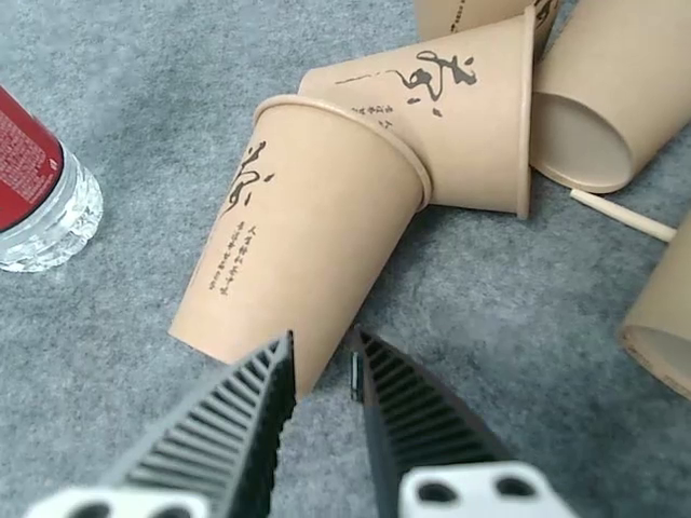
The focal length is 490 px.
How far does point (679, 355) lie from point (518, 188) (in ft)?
0.231

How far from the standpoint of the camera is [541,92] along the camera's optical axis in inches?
6.83

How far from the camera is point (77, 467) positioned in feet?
0.580

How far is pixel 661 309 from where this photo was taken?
13.7cm

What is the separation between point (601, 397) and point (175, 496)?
0.440 feet

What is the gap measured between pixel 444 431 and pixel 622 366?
0.321 ft

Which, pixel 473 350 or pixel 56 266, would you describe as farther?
pixel 56 266

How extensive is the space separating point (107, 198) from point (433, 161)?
0.164 m

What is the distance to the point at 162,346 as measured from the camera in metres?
0.193

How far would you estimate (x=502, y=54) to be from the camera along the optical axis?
159mm

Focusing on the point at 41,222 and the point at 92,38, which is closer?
the point at 41,222

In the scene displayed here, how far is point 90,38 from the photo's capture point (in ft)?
1.030

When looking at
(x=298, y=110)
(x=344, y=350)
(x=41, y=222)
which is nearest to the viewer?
(x=298, y=110)

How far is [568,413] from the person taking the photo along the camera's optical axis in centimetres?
15.4

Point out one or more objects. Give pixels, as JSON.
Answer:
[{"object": "red-labelled clear bottle", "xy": [32, 183]}]

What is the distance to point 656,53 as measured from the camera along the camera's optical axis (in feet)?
0.533

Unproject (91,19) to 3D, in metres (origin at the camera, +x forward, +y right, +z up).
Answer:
(0.325, -0.167, 0.160)

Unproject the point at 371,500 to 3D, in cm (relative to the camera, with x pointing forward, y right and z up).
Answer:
(15.2, 0.9, -7.5)
